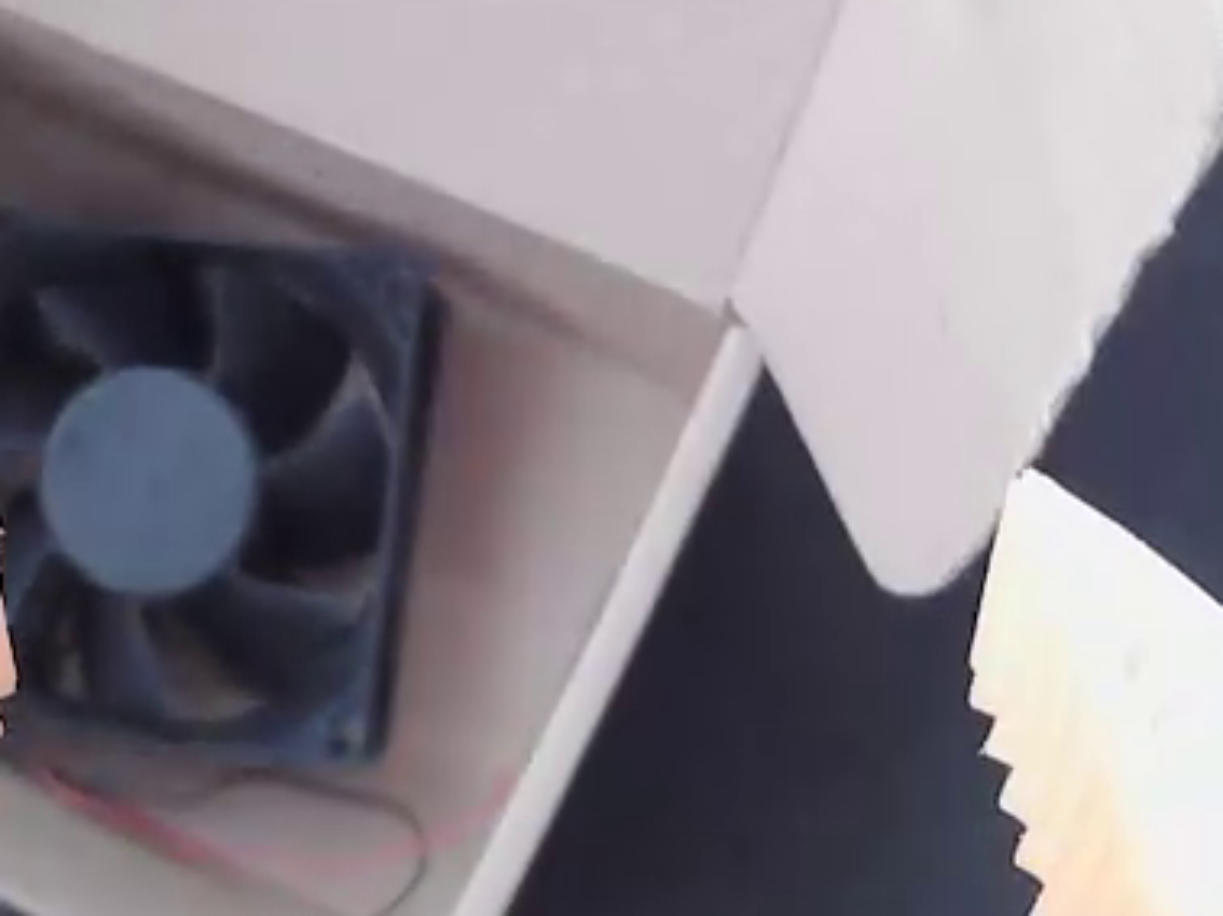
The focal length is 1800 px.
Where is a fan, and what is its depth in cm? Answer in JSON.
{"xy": [182, 496], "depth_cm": 31.1}
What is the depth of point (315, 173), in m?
0.294
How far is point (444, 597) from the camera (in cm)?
33.6
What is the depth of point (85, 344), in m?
0.334
